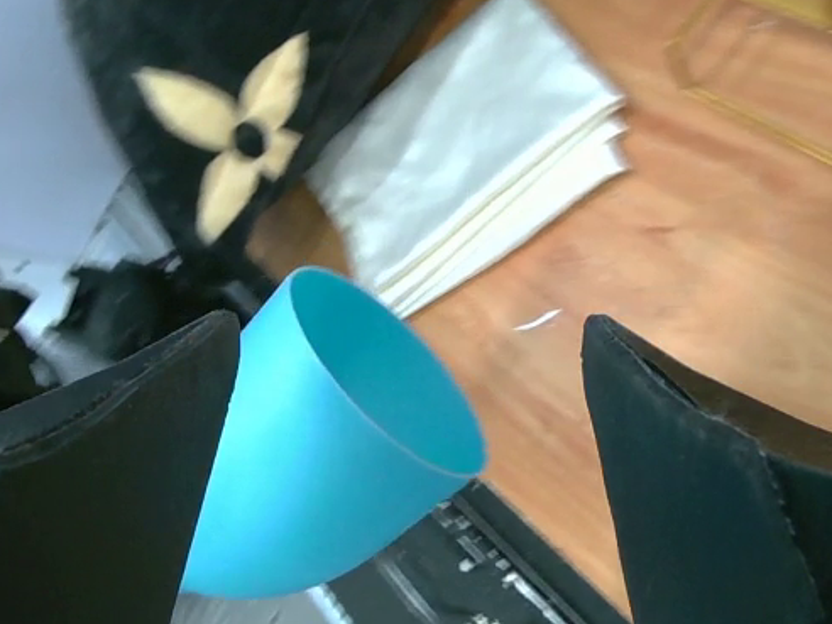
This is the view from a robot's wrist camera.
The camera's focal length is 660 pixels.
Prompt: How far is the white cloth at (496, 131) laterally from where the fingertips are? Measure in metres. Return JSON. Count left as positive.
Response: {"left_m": -0.052}

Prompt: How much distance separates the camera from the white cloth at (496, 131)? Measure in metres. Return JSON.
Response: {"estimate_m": 0.501}

